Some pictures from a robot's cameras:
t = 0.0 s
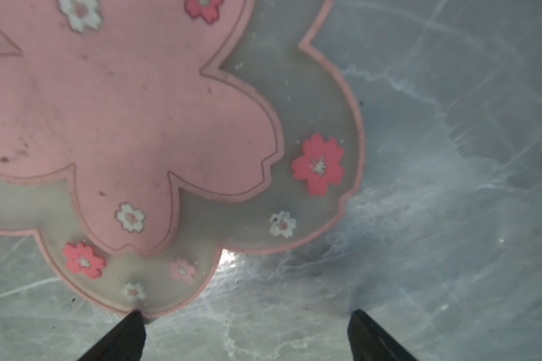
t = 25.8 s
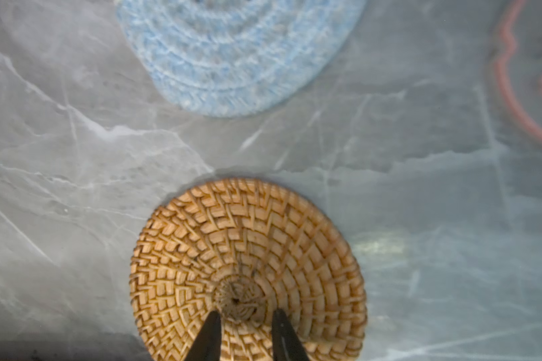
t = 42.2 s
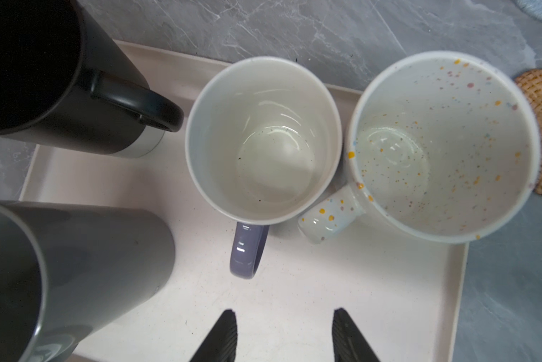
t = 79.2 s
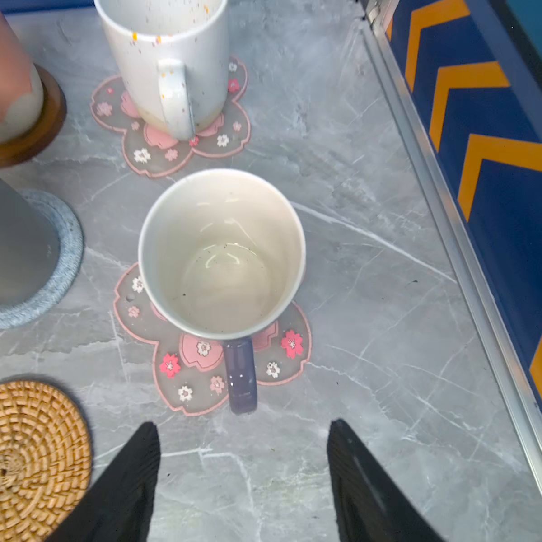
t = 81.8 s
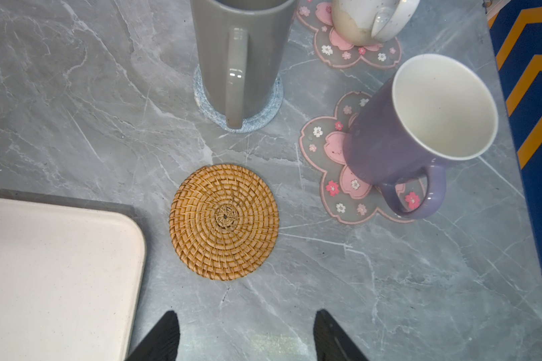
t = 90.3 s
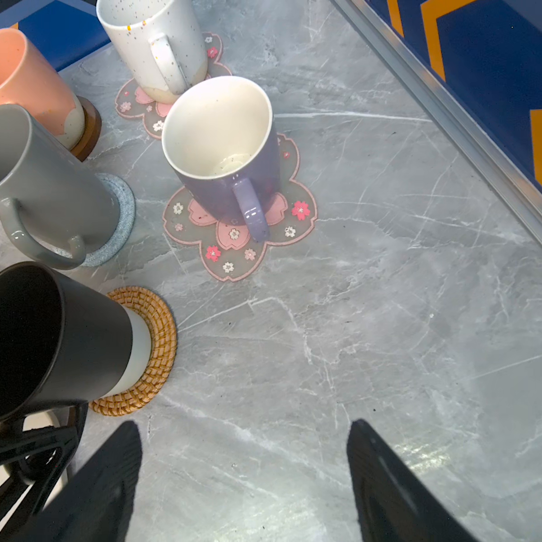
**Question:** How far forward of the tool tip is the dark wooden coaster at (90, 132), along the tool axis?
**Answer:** 0.341 m

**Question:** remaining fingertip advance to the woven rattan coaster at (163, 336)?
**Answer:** 0.156 m

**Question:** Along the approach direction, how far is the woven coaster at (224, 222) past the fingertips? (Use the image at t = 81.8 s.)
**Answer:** 0.124 m

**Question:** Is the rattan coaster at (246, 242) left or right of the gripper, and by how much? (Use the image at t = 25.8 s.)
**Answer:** right 0.001 m

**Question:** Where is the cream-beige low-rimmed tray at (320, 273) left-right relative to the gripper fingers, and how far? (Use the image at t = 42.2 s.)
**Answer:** right 0.033 m

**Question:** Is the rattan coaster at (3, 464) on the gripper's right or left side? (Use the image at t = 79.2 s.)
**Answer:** left

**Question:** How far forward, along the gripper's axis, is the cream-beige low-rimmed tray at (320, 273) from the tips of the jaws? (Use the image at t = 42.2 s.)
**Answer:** 0.089 m

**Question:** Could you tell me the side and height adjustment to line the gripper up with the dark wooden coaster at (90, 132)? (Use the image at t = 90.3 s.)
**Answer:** left 0.182 m; up 0.053 m

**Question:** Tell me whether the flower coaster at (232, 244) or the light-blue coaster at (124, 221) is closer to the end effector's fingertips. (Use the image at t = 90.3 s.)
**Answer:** the flower coaster

